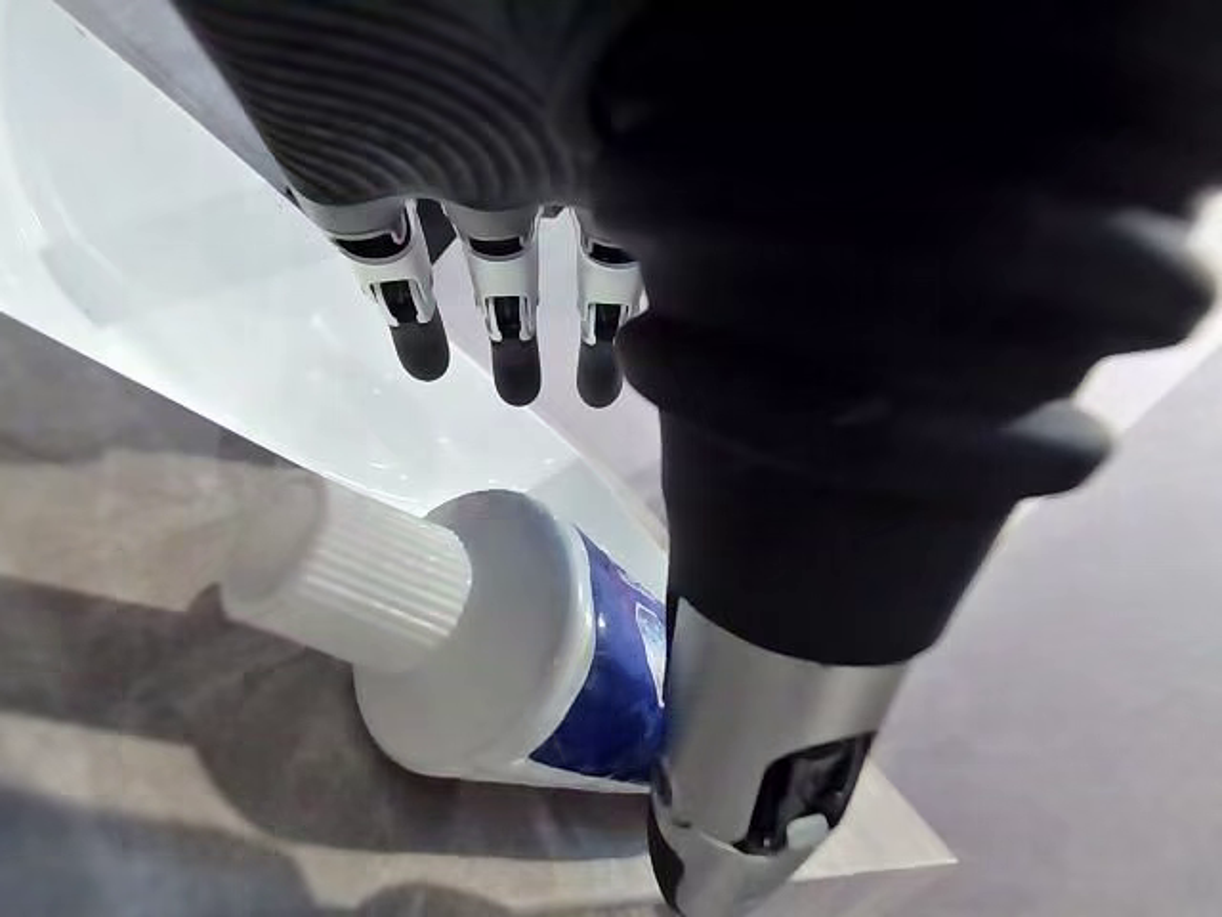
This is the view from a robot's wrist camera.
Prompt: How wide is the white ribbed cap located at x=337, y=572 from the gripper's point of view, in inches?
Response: Roughly 0.7 inches.

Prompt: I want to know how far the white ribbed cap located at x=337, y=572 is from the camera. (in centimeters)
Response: Roughly 6.1 centimeters.

